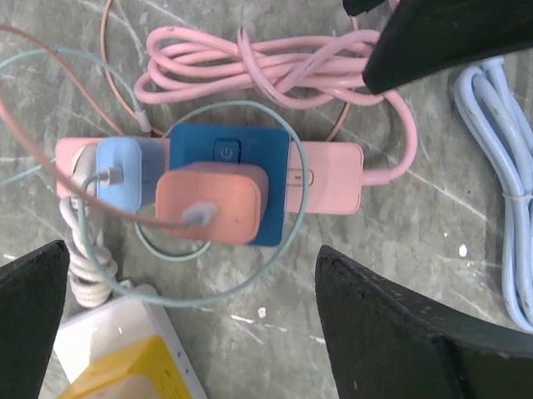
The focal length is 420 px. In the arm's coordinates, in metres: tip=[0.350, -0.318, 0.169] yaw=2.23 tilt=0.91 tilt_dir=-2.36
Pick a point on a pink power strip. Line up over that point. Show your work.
Pink power strip: pixel (335, 157)
Spot straight below the gripper: (200, 246)
Gap right in the picture ≈ 0.065 m
Gap up in the picture ≈ 0.047 m
Picture right, in the arm's axes = (cos(yaw), sin(yaw)) = (cos(2.23), sin(2.23)) = (-0.612, 0.790)
Picture up, in the arm's axes = (-sin(yaw), cos(yaw)) = (-0.790, -0.612)
Move = gap right × picture right + gap up × picture up = 0.065 × (-0.612, 0.790) + 0.047 × (-0.790, -0.612) = (-0.077, 0.023) m
Goal = tip + move = (0.350, -0.318) + (-0.077, 0.023) = (0.273, -0.295) m
Distance to move = √((-0.077)² + 0.023²) = 0.080 m
Lined up to begin with (within 0.02 m)? 0.080 ≥ 0.02, so no
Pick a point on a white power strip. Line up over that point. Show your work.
White power strip: pixel (126, 320)
Spot straight below the gripper: (200, 246)
Gap right in the picture ≈ -0.071 m
Gap up in the picture ≈ -0.062 m
Picture right, in the arm's axes = (cos(yaw), sin(yaw)) = (cos(2.23), sin(2.23)) = (-0.612, 0.790)
Picture up, in the arm's axes = (-sin(yaw), cos(yaw)) = (-0.790, -0.612)
Move = gap right × picture right + gap up × picture up = -0.071 × (-0.612, 0.790) + (-0.062) × (-0.790, -0.612) = (0.092, -0.018) m
Goal = tip + move = (0.350, -0.318) + (0.092, -0.018) = (0.442, -0.336) m
Distance to move = √(0.092² + (-0.018)²) = 0.094 m
Lined up to begin with (within 0.02 m)? 0.094 ≥ 0.02, so no
